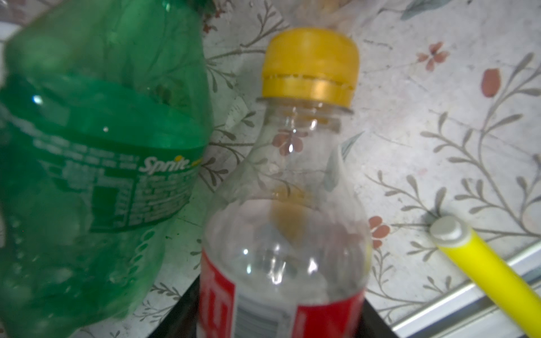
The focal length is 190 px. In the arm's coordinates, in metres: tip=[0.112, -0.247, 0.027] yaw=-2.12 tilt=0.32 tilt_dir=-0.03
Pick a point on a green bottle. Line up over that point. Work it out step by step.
Green bottle: pixel (106, 114)
Going straight down, the gripper lands at: (274, 253)
Gap right in the image ≈ -0.039 m
Gap up in the image ≈ 0.071 m
Image right, in the arm's axes = (cos(yaw), sin(yaw)) = (cos(-2.12), sin(-2.12)) = (-0.522, -0.853)
Image up, in the arm's axes = (-sin(yaw), cos(yaw)) = (0.853, -0.522)
Move = gap right × image right + gap up × image up = -0.039 × (-0.522, -0.853) + 0.071 × (0.853, -0.522) = (0.081, -0.004) m
New position = tip + move = (0.112, -0.247) + (0.081, -0.004) = (0.193, -0.251) m
Distance to move = √(0.081² + (-0.004)²) = 0.081 m
Lined up already (within 0.02 m)? 0.081 ≥ 0.02, so no
